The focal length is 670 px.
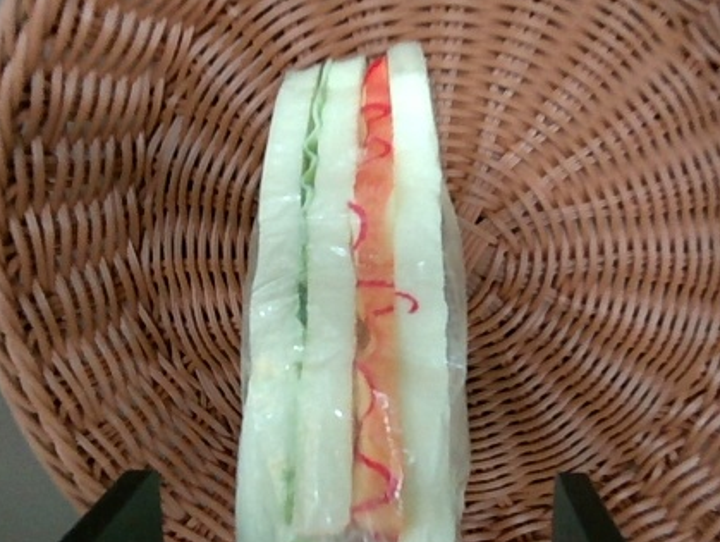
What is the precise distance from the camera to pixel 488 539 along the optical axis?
0.837ft

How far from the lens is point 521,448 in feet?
0.82

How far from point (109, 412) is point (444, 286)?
0.14 meters

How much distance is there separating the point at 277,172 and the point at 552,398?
134 mm

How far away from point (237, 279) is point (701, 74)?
17.5 cm

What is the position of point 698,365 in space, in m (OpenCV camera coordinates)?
(0.123, 0.034, 0.232)

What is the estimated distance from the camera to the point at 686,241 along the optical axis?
8.68 inches

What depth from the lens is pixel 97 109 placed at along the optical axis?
0.22 meters

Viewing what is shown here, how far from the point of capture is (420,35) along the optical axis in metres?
0.22

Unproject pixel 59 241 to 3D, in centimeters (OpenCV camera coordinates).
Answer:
(-9.9, -1.0, 22.8)

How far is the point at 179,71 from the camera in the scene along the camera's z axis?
0.754ft

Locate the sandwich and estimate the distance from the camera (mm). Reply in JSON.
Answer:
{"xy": [347, 348], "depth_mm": 154}

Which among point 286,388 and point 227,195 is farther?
point 227,195

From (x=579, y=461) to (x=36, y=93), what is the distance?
22.3 cm

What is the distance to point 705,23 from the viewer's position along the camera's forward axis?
7.90 inches

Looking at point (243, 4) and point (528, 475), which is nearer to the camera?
point (243, 4)

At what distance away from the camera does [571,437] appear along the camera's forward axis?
0.810ft
